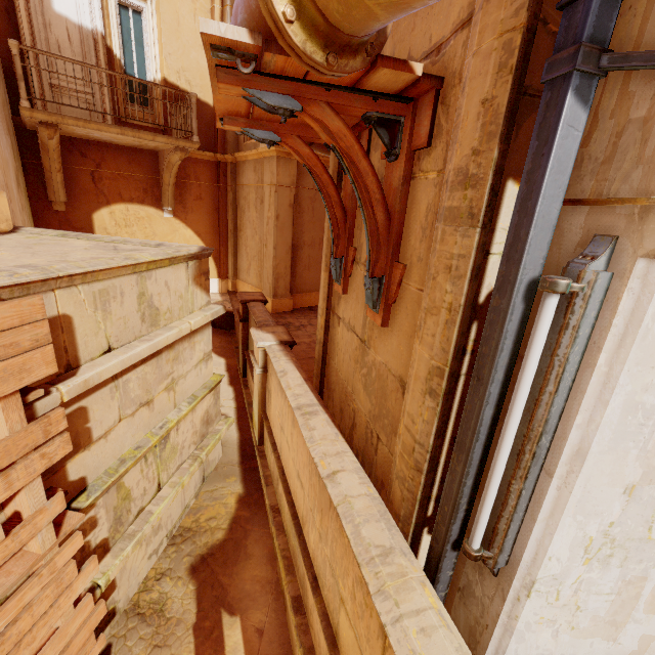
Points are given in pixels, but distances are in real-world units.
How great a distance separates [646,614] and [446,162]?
257 cm

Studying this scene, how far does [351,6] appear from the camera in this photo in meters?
1.29

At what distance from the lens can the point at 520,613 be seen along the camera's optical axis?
175 cm

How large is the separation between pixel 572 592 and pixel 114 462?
407cm

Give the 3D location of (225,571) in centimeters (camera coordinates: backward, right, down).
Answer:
(-448, -139, 334)

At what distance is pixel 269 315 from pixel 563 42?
5334 mm

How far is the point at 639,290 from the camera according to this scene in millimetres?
1207

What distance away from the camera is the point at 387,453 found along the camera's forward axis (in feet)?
8.50

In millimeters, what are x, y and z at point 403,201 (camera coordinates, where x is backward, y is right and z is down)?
(-2246, 523, -867)

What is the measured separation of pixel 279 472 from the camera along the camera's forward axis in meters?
3.97

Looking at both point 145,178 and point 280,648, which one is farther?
point 145,178

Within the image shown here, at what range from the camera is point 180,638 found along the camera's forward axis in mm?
3789

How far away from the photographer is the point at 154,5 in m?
8.94

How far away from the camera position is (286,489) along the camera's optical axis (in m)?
3.72

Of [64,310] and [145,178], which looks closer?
[64,310]

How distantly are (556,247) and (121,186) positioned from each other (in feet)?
37.2

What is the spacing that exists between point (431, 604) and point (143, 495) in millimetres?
3741

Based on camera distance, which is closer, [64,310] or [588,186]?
[588,186]

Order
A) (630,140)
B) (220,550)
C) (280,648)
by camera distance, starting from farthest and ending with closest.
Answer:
(220,550)
(280,648)
(630,140)

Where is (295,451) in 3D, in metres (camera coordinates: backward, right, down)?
(-3.43, -0.34, 1.30)

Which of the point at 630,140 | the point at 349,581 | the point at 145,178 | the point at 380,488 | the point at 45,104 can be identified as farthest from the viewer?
the point at 145,178

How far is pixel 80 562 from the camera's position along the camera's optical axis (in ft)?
10.6

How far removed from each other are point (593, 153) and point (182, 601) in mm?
5790
